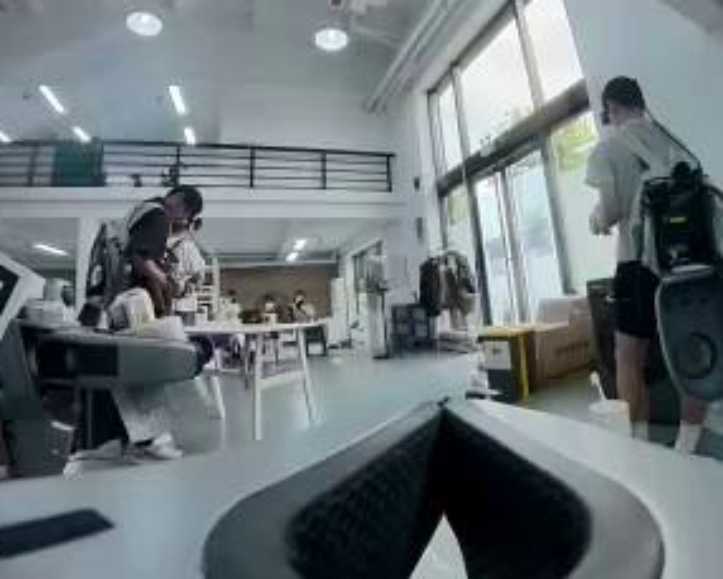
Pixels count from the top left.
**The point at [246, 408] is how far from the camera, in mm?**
3375 millimeters

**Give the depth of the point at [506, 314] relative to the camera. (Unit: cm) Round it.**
467 centimeters

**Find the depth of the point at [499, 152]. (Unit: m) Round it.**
4.43 meters

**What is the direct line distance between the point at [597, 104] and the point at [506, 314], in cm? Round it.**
284 centimeters

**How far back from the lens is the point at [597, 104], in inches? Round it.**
101 inches

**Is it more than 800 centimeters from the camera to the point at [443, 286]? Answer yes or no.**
no

